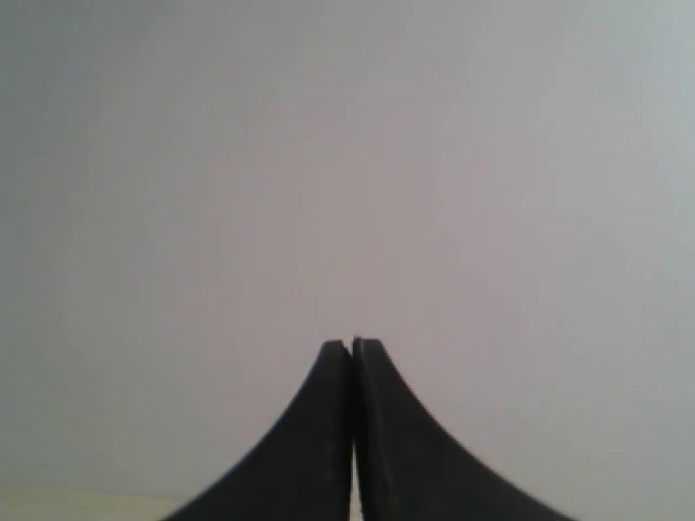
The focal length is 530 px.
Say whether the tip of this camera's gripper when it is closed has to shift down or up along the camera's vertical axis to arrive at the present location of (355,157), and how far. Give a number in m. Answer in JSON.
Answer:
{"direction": "up", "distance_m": 0.129}

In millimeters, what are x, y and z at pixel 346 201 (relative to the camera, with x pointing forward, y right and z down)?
(665, 2, -44)

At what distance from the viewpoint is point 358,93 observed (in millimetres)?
654

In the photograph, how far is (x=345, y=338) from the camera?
68.3 centimetres

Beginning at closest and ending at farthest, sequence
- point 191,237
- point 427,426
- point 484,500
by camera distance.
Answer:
point 484,500
point 427,426
point 191,237

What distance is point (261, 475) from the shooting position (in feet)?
0.23

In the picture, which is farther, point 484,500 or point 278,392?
point 278,392

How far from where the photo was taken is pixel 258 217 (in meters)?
0.66

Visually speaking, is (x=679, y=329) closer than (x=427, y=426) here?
No

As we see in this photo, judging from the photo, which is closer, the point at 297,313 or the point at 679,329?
the point at 297,313

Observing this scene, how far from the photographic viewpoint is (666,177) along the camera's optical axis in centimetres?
71.5

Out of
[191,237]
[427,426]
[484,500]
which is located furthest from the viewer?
[191,237]

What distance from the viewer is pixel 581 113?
0.69 metres

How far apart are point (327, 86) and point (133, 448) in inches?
19.63

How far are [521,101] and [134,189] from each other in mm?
487

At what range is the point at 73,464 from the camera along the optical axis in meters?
0.65

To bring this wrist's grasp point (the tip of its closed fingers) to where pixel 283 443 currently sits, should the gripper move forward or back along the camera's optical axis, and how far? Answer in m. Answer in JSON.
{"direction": "back", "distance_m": 0.039}

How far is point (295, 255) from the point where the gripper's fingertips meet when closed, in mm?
549

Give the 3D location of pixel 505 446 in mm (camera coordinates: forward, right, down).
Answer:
(712, 211, 278)

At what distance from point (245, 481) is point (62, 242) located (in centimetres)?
63.9

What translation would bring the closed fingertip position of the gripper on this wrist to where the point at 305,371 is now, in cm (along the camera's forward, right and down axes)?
(56.2, -5.2, 14.1)

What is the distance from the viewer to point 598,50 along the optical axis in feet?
2.22

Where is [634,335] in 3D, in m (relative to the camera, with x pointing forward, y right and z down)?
(0.723, 0.387, 0.134)

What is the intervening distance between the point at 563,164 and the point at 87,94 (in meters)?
0.58

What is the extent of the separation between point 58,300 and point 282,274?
0.856 feet

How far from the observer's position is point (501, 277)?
693mm

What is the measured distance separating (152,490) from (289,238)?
350 millimetres
